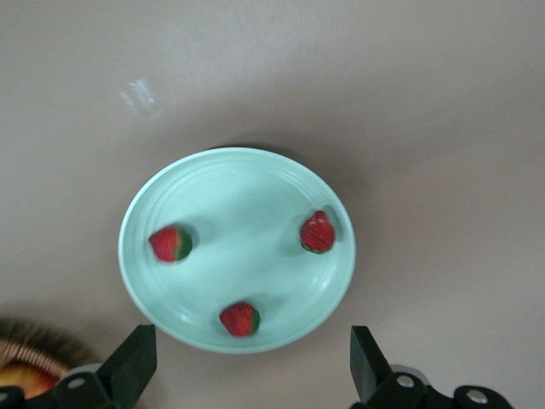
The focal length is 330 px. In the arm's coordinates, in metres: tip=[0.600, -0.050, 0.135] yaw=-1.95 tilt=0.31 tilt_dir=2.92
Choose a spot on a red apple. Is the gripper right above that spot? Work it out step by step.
Red apple: at (21, 377)
Spot straight below the gripper: (255, 219)
Error right in the image ≈ -0.218 m
Error up in the image ≈ -0.133 m
Image right, in the arm's axes = (cos(yaw), sin(yaw)) = (cos(-1.95), sin(-1.95)) = (-0.370, -0.929)
Image up, in the arm's axes = (-sin(yaw), cos(yaw)) = (0.929, -0.370)
Move = error right * image right + error up * image up = -0.218 * (-0.370, -0.929) + (-0.133) * (0.929, -0.370) = (-0.043, 0.252) m
Target = tip + move = (0.600, -0.050) + (-0.043, 0.252) = (0.557, 0.202) m
Length of the move = sqrt((-0.043)^2 + 0.252^2) = 0.256 m
Lined up (within 0.02 m)? 0.256 >= 0.02, so no
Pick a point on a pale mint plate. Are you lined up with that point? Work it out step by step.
Pale mint plate: at (243, 191)
Spot straight below the gripper: (255, 219)
Error right in the image ≈ -0.009 m
Error up in the image ≈ 0.025 m
Image right, in the arm's axes = (cos(yaw), sin(yaw)) = (cos(-1.95), sin(-1.95)) = (-0.370, -0.929)
Image up, in the arm's axes = (-sin(yaw), cos(yaw)) = (0.929, -0.370)
Move = error right * image right + error up * image up = -0.009 * (-0.370, -0.929) + 0.025 * (0.929, -0.370) = (0.027, -0.001) m
Target = tip + move = (0.600, -0.050) + (0.027, -0.001) = (0.627, -0.051) m
Length of the move = sqrt(0.027^2 + (-0.001)^2) = 0.027 m
Lined up (within 0.02 m)? 0.027 >= 0.02, so no
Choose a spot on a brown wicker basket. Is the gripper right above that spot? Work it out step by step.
Brown wicker basket: at (30, 350)
Spot straight below the gripper: (255, 219)
Error right in the image ≈ -0.205 m
Error up in the image ≈ -0.107 m
Image right, in the arm's axes = (cos(yaw), sin(yaw)) = (cos(-1.95), sin(-1.95)) = (-0.370, -0.929)
Image up, in the arm's axes = (-sin(yaw), cos(yaw)) = (0.929, -0.370)
Move = error right * image right + error up * image up = -0.205 * (-0.370, -0.929) + (-0.107) * (0.929, -0.370) = (-0.024, 0.230) m
Target = tip + move = (0.600, -0.050) + (-0.024, 0.230) = (0.576, 0.180) m
Length of the move = sqrt((-0.024)^2 + 0.230^2) = 0.231 m
Lined up (within 0.02 m)? 0.231 >= 0.02, so no
